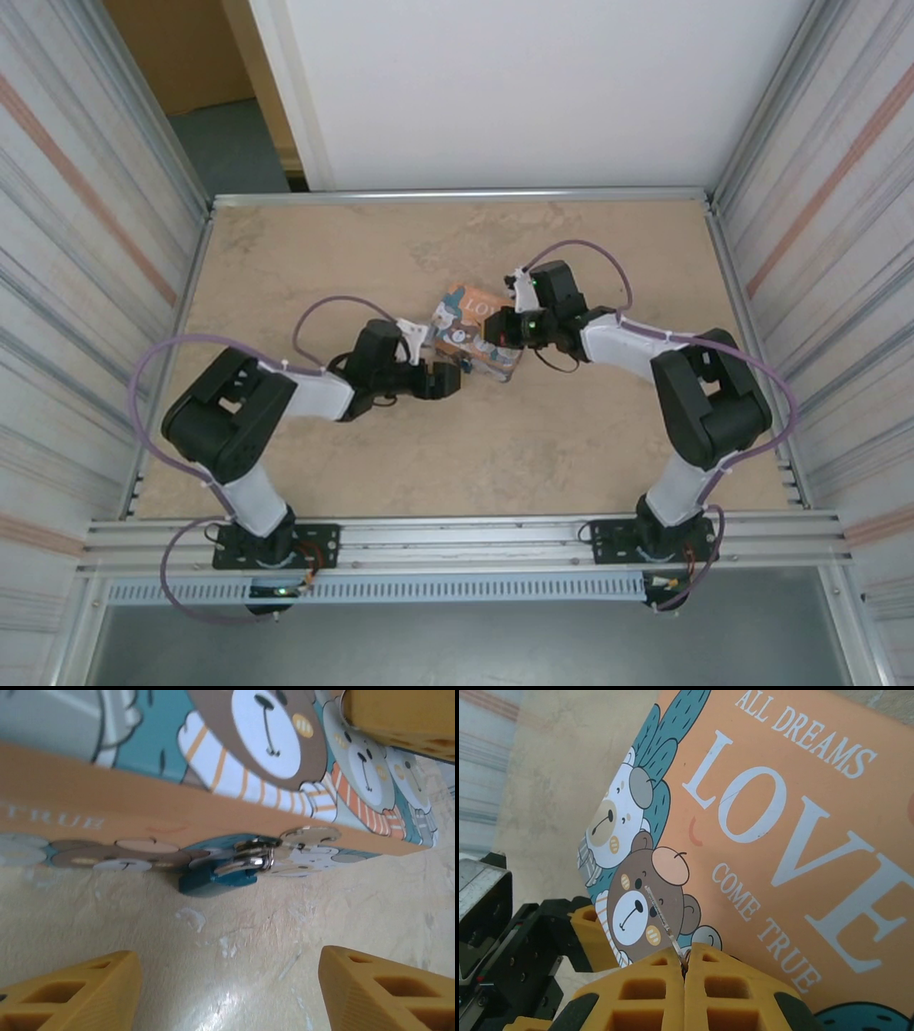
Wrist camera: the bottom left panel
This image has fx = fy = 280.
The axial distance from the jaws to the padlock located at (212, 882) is 2.1 cm.
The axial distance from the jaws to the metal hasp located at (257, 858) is 1.5 cm.
